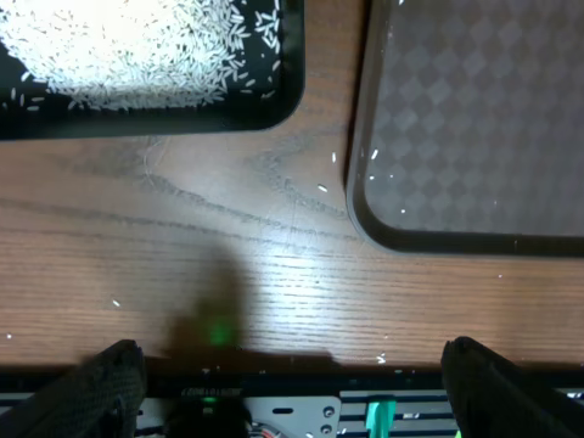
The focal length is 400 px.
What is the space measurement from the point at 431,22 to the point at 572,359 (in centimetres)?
31.0

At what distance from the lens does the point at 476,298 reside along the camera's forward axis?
0.307 metres

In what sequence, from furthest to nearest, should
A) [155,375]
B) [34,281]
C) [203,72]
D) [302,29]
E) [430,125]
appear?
[155,375], [34,281], [430,125], [203,72], [302,29]

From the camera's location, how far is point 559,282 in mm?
307

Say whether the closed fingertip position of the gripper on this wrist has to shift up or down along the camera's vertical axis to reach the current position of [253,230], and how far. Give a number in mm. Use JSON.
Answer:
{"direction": "up", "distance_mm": 26}

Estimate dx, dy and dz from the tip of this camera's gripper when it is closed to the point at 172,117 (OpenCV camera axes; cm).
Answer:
(-6.7, -9.2, 13.0)

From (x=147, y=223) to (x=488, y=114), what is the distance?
0.754 feet

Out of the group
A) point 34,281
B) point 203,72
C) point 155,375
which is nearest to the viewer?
point 203,72

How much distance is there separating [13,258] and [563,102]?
37.3cm

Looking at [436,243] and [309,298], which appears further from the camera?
[309,298]

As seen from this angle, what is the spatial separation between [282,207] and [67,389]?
0.202 meters

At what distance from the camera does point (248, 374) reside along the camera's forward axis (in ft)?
1.034

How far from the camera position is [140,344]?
300mm

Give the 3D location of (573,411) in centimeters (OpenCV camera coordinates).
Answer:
(4.3, 3.0, 6.0)

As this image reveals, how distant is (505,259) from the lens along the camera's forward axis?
295 mm

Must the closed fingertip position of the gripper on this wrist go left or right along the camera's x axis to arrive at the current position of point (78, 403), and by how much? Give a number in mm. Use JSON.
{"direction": "left", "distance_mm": 37}

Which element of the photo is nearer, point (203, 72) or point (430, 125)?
point (203, 72)

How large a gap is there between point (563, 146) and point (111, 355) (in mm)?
291

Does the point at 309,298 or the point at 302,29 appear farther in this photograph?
the point at 309,298

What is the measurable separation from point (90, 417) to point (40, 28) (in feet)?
0.700

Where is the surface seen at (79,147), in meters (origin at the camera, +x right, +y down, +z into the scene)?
(-0.129, -0.043, 0.238)

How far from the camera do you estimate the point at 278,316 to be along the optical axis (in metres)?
0.300

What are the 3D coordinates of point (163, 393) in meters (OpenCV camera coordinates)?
(-0.095, 0.130, 0.292)

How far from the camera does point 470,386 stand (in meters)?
0.078

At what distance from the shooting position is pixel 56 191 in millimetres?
247

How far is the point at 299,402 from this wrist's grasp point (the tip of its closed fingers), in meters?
0.228

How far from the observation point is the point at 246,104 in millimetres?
232
